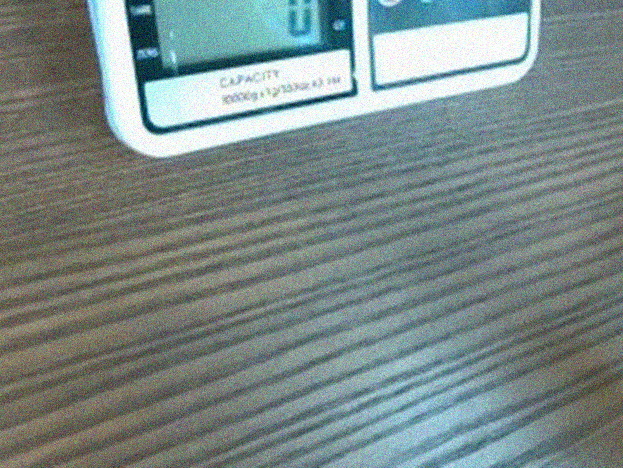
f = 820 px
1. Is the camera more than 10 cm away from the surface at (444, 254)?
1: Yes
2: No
1
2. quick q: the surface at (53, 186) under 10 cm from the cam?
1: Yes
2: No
2
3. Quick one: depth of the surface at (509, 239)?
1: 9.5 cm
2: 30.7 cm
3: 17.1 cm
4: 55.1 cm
2
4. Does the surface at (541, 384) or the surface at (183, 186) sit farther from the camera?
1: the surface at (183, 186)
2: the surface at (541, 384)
2
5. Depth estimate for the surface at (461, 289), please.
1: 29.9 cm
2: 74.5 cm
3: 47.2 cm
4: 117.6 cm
1
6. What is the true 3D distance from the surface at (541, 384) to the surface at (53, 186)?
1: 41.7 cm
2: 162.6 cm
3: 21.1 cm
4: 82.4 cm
3
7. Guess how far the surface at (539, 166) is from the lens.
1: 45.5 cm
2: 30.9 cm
2
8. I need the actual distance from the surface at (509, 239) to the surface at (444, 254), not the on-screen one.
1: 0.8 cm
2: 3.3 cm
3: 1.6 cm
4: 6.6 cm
2
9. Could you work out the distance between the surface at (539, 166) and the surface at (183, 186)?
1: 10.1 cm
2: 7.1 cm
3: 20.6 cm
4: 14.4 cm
4
